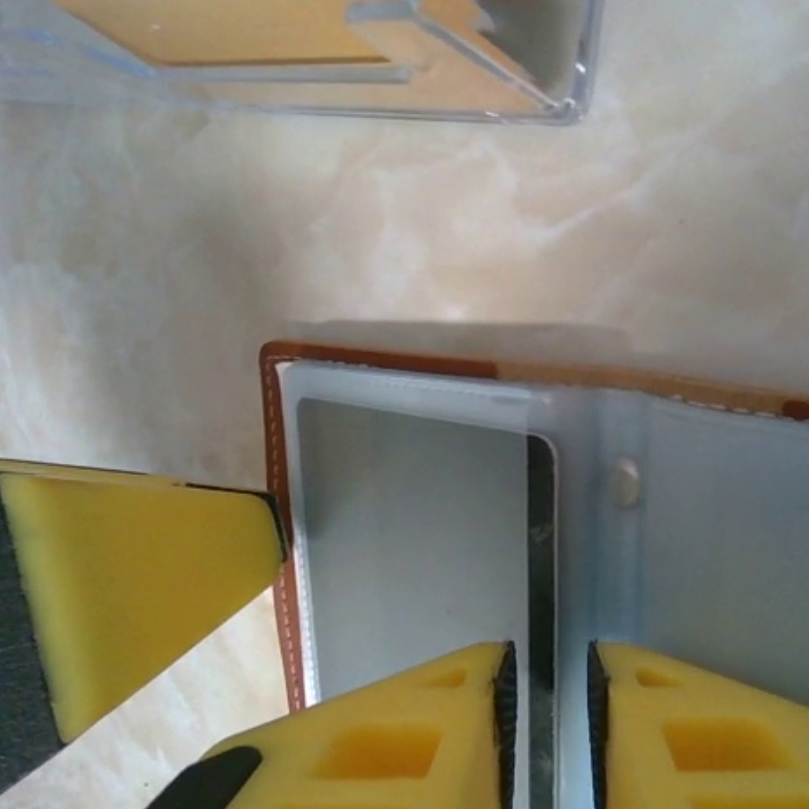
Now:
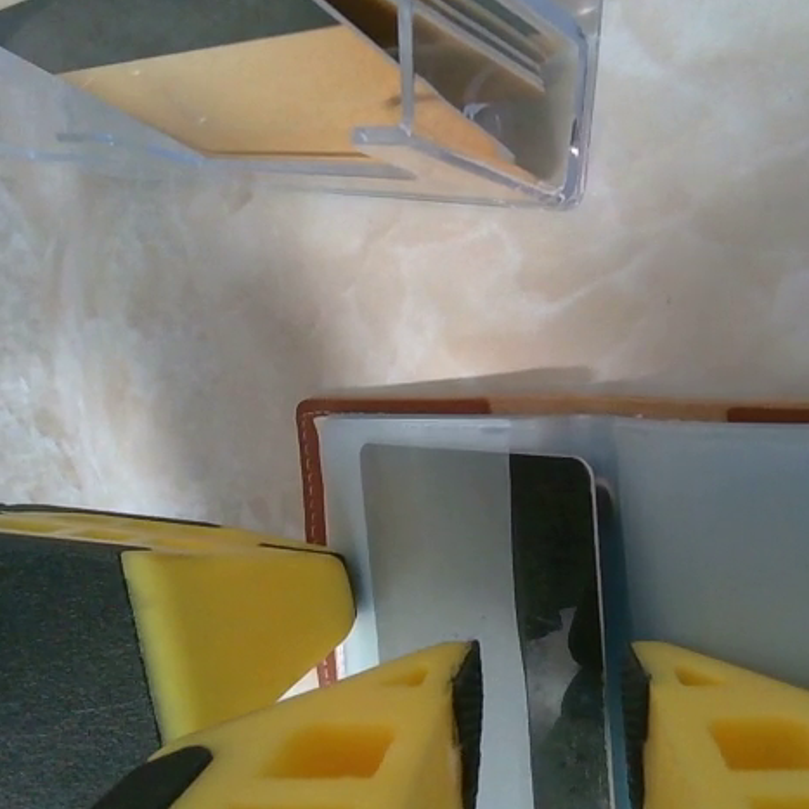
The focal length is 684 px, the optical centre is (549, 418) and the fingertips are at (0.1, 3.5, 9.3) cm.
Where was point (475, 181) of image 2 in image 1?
[480, 78]
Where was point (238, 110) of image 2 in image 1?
[203, 2]
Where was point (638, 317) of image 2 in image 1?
[648, 239]
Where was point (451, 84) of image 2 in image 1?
out of view
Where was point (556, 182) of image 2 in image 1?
[562, 91]
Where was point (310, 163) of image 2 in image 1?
[282, 70]
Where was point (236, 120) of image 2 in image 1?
[197, 19]
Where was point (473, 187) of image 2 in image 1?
[470, 95]
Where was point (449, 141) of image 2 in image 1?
[456, 27]
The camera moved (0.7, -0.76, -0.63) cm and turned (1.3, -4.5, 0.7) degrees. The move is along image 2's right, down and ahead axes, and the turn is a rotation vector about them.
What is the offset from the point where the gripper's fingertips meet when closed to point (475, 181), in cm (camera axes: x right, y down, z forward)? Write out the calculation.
Same point in image 1: (480, 78)
Lens distortion: small
Corrected for the turn = (480, 78) rotated by (-1.3, 4.5, -0.7) degrees = (530, 99)
Parallax in y = 99 − 181 = -82 px
Pixels from centre = 99 − 418 = -319 px
Depth = (focal length × move down − pixels from centre × move ahead) / parallax = (684 × (-0.76) − (-319) × (-0.63)) / (-82) = (-519.84 − 200.97) / (-82) = -720.81 / (-82) = 8.8 cm
Right of the camera = (x − centre x) × depth / focal length = (475 − 549) × 8.8 / 684 = -1.0 cm
Down from the camera = (y − centre y) × depth / focal length = (181 − 418) × 8.8 / 684 = -3.0 cm
From the fingertips = (right, down, depth) − fingertips = (-1.0, -3.0, 8.8) − (0.1, 3.5, 9.3) = (-1.1, -6.5, -0.5) cm
Between the fingers? no
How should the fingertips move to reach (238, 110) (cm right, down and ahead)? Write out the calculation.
Same point in image 1: (203, 2)
Lens distortion: small
Corrected for the turn = (203, 2) rotated by (-1.3, 4.5, -0.7) degrees = (267, 41)
Parallax in y = 41 − 110 = -69 px
Pixels from centre = 41 − 418 = -377 px
Depth = (focal length × move down − pixels from centre × move ahead) / parallax = (684 × (-0.76) − (-377) × (-0.63)) / (-69) = (-519.84 − 237.51) / (-69) = -757.35 / (-69) = 11.0 cm
Right of the camera = (x − centre x) × depth / focal length = (238 − 549) × 11.0 / 684 = -5.0 cm
Down from the camera = (y − centre y) × depth / focal length = (110 − 418) × 11.0 / 684 = -5.0 cm
From the fingertips = (right, down, depth) − fingertips = (-5.0, -5.0, 11.0) − (0.1, 3.5, 9.3) = (-5.1, -8.5, 1.7) cm
Between the fingers? no
